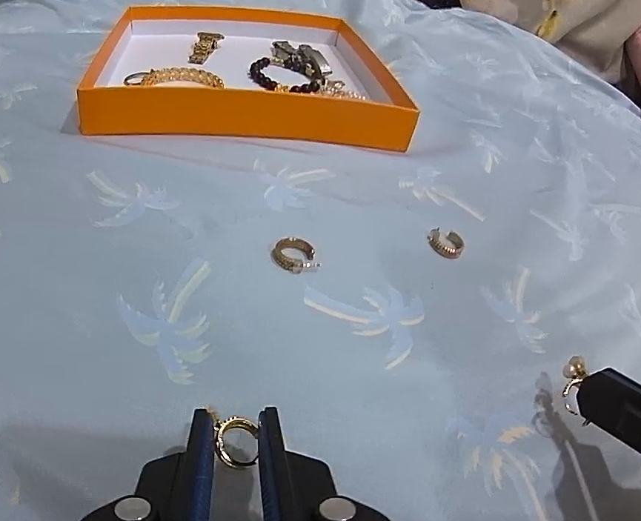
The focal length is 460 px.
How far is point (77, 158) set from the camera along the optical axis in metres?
0.219

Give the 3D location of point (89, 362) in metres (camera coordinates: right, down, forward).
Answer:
(-0.078, 0.034, 0.138)

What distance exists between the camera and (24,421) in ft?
0.380

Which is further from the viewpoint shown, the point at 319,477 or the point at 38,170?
the point at 38,170

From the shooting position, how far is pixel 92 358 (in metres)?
0.139

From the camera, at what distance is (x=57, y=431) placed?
4.63 inches

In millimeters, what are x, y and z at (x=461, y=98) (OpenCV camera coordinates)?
(137, -152, 399)

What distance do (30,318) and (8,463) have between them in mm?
59

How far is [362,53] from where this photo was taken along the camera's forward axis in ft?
1.183

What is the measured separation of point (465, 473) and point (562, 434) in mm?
55

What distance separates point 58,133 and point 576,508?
12.78 inches

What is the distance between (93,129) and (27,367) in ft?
0.525

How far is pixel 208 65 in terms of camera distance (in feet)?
1.111

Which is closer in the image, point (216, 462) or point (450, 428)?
point (216, 462)

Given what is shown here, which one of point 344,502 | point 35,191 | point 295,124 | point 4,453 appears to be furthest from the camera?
point 295,124

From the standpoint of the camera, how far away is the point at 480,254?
232mm

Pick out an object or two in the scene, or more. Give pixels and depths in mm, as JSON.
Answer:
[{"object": "orange box", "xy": [246, 123], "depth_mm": 257}]

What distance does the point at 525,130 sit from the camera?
0.397m
